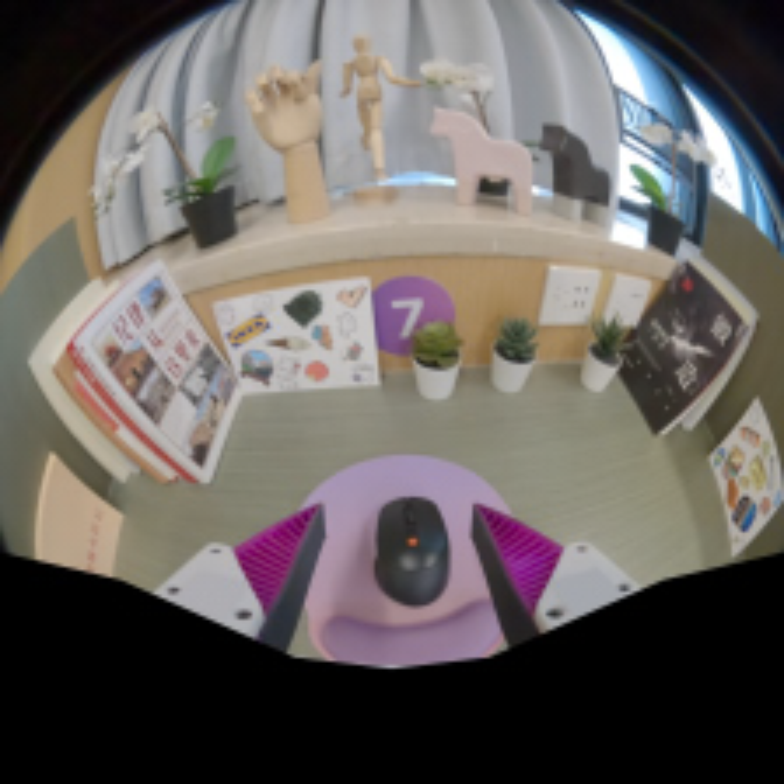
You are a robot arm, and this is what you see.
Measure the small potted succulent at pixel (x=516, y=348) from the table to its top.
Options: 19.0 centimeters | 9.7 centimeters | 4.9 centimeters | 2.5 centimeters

9.7 centimeters

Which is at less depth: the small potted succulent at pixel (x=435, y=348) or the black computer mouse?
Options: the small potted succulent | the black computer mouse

the black computer mouse

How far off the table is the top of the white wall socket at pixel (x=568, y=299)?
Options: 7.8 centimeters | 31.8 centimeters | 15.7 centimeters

15.7 centimeters

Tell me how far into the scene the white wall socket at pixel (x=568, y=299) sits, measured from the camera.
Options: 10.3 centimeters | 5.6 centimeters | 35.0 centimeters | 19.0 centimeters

35.0 centimeters

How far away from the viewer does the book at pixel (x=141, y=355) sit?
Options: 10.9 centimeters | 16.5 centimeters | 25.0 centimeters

25.0 centimeters

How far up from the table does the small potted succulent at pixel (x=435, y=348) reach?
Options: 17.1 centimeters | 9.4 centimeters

9.4 centimeters

